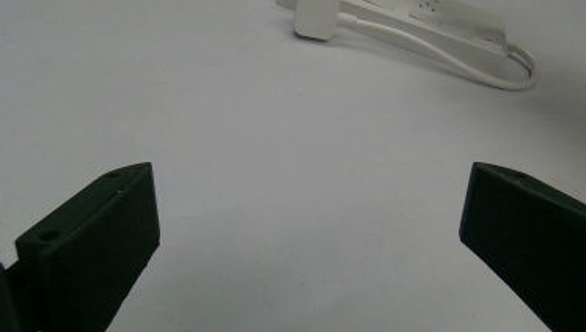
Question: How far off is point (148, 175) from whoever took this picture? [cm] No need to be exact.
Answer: 9 cm

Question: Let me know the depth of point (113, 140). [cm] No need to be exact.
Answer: 19 cm

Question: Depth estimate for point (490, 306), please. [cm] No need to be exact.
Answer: 17 cm

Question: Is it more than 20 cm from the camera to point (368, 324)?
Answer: no

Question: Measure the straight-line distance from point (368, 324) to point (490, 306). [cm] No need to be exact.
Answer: 7 cm

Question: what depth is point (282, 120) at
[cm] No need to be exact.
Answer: 23 cm

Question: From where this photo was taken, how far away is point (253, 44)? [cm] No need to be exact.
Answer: 28 cm

